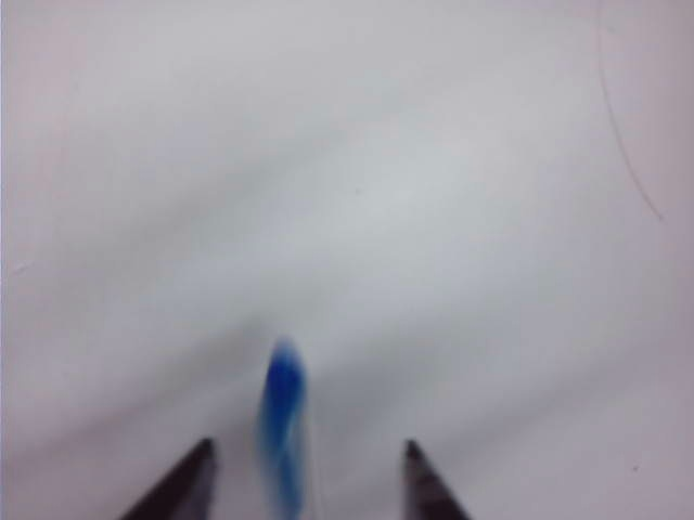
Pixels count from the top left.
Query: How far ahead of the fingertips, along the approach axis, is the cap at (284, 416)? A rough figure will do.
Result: approximately 4 cm
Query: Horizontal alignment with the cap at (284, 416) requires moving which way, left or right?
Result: left
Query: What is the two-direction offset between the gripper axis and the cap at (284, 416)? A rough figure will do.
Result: 1 cm to the left, then 4 cm down
